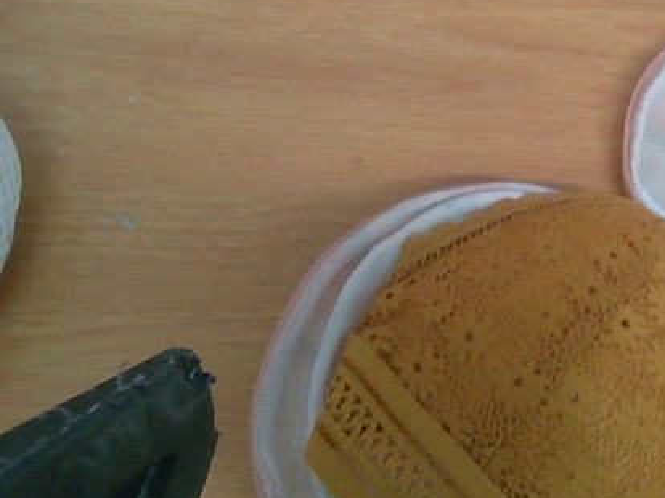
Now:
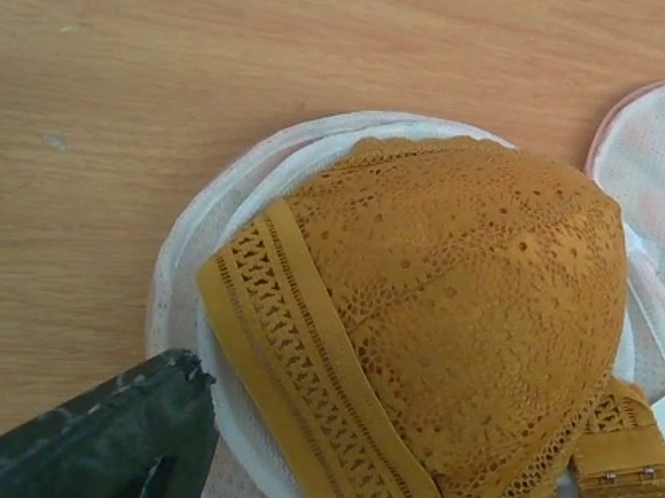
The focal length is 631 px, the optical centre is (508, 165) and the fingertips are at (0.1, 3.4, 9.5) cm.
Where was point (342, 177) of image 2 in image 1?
[407, 293]
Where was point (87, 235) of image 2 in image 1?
[158, 318]
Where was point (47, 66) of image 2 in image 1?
[115, 141]
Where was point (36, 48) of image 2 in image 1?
[104, 123]
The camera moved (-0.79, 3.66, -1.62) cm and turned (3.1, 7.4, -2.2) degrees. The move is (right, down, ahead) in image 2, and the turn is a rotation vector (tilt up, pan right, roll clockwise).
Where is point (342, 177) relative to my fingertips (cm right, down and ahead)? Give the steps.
Same point in image 1: (407, 293)
Lens distortion: small
Without the rotation = (407, 293) rotated by (-3.1, -7.4, 2.2) degrees = (313, 328)
Parallax in y = 328 − 177 = 151 px
Pixels from centre = 328 − 165 = 163 px
Depth = (focal length × move down − pixels from centre × move ahead) / parallax = (631 × 3.66 − 163 × (-1.62)) / 151 = (2309.46 − (-264.06)) / 151 = 2573.52 / 151 = 17.0 cm
Right of the camera = (x − centre x) × depth / focal length = (342 − 508) × 17.0 / 631 = -4.5 cm
Down from the camera = (y − centre y) × depth / focal length = (177 − 165) × 17.0 / 631 = 0.3 cm
Offset = (right, down, depth) − fingertips = (-4.5, 0.3, 17.0) − (0.1, 3.4, 9.5) = (-4.6, -3.1, 7.5) cm
Between the fingers? no
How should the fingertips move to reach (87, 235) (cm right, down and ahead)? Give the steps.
Same point in image 1: (158, 318)
Lens distortion: small
Without the rotation = (158, 318) rotated by (-3.1, -7.4, 2.2) degrees = (29, 353)
Parallax in y = 353 − 235 = 118 px
Pixels from centre = 353 − 165 = 188 px
Depth = (focal length × move down − pixels from centre × move ahead) / parallax = (631 × 3.66 − 188 × (-1.62)) / 118 = (2309.46 − (-304.56)) / 118 = 2614.02 / 118 = 22.2 cm
Right of the camera ≈ -15.0 cm
Down from the camera ≈ 2.5 cm
Offset = (right, down, depth) − fingertips = (-15.0, 2.5, 22.2) − (0.1, 3.4, 9.5) = (-15.1, -0.9, 12.7) cm
Between the fingers? no
